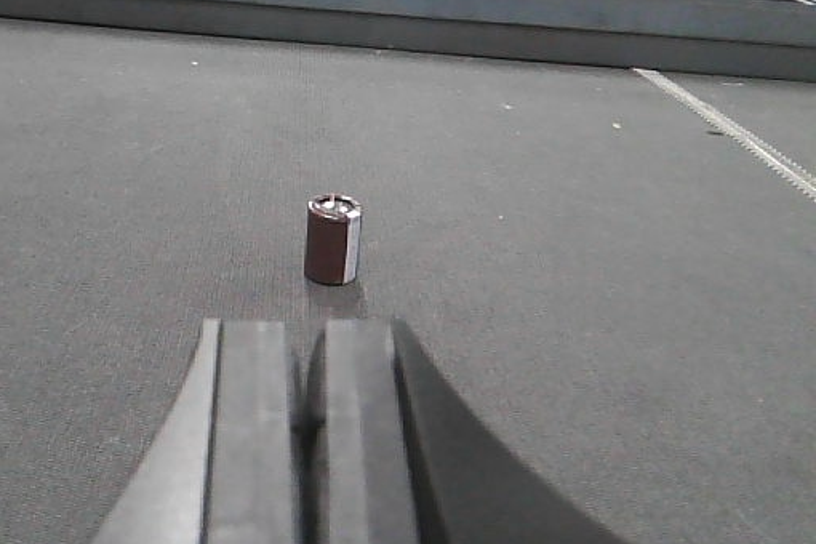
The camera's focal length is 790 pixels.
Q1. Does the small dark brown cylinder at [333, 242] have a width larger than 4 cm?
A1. No

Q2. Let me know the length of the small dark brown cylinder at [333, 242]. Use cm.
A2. ~4.9 cm

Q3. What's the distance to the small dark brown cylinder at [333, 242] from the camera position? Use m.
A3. ~0.411 m

